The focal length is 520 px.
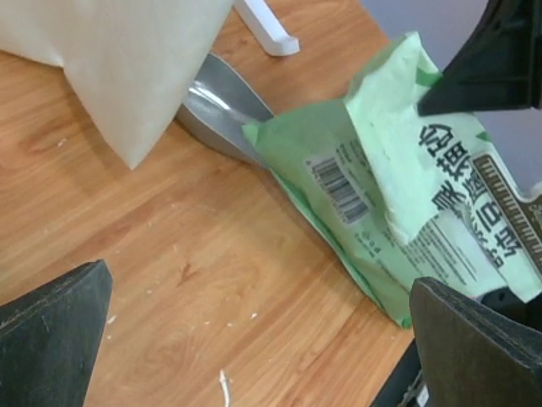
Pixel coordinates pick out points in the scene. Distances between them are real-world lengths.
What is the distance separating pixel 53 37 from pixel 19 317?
1.273 feet

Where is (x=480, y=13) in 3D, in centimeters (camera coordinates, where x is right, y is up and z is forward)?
(29.9, 27.1, 74.9)

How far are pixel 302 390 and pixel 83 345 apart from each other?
35.4 cm

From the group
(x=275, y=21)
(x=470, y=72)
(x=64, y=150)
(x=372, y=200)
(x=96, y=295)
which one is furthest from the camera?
(x=275, y=21)

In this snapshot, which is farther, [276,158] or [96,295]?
[276,158]

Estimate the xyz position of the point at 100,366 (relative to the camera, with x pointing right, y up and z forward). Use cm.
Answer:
(-12.3, -11.8, 36.9)

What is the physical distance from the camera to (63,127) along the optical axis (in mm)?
432

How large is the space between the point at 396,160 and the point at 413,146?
0.97 inches

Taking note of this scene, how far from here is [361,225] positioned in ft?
1.558

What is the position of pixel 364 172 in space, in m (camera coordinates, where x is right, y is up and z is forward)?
(0.079, 0.026, 0.440)

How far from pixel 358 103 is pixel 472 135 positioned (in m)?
0.112

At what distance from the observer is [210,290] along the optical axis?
0.443m

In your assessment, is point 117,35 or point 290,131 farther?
point 290,131

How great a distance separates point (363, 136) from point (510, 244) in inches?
7.01

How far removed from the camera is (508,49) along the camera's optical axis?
15.02 inches

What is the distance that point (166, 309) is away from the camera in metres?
0.414

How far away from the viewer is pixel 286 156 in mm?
466

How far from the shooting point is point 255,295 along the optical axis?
1.524 ft

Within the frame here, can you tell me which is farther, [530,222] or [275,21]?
[275,21]

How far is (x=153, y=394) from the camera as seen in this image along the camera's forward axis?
38.1cm

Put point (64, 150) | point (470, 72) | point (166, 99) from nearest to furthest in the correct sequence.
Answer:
point (166, 99), point (470, 72), point (64, 150)

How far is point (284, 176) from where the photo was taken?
0.490 metres

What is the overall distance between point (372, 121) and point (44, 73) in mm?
281
